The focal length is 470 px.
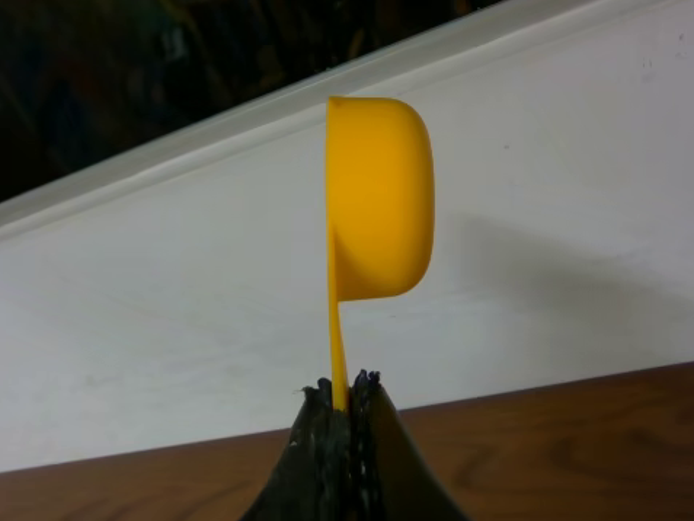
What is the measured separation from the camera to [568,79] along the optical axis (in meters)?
0.35

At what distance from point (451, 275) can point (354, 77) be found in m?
0.20

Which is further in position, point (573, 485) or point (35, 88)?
point (35, 88)

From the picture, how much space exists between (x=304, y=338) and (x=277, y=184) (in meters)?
0.18

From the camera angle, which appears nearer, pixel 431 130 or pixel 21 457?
pixel 431 130

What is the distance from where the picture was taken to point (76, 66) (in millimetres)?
1512

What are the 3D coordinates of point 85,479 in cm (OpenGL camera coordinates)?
(-37.2, -31.1, -65.6)

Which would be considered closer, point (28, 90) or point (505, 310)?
point (505, 310)

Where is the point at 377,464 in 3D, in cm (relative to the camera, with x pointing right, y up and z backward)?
(0.4, -2.9, -6.7)

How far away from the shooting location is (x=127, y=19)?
164.2 centimetres

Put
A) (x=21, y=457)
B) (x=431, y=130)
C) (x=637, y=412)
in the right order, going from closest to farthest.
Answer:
1. (x=431, y=130)
2. (x=637, y=412)
3. (x=21, y=457)

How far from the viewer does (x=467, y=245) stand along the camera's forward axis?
436 mm

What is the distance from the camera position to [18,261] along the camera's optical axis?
1.600ft

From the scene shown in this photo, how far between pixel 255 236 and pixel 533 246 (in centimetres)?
25.7

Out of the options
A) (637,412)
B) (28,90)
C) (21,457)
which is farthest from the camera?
(28,90)

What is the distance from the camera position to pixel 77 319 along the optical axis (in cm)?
52.7

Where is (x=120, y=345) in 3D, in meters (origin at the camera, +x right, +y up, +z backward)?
(-0.265, -0.100, -0.543)

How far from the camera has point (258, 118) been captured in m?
0.40

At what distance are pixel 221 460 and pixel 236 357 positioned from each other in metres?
0.16

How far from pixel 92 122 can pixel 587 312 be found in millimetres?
1613

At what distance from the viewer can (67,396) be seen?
1.988 ft

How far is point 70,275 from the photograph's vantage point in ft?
1.62

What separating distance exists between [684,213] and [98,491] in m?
0.75
